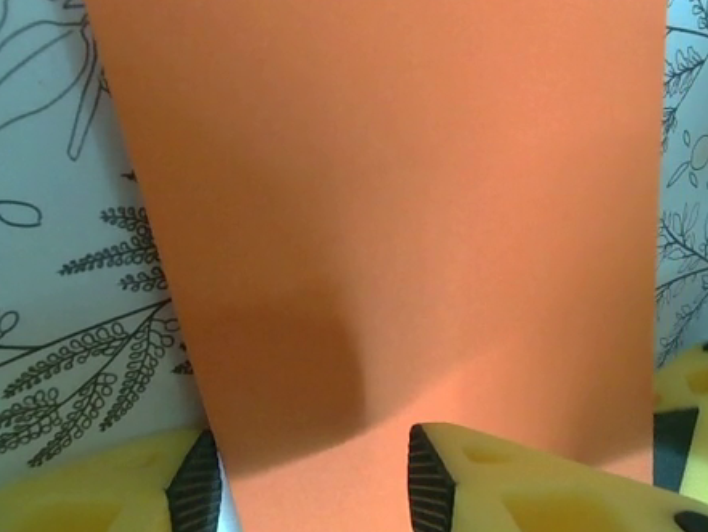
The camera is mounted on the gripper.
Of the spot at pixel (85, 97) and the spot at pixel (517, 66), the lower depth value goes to the spot at pixel (85, 97).
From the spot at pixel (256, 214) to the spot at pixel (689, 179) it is 121 millimetres.
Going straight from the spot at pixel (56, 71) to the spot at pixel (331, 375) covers 59 millimetres.
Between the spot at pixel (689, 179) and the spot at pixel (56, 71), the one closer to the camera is the spot at pixel (56, 71).
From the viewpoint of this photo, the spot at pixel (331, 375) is 100 millimetres away.
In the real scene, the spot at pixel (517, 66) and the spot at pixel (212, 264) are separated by 56 millimetres, point to point.
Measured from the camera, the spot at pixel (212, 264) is 82 millimetres away.
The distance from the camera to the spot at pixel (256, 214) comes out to 83 millimetres.
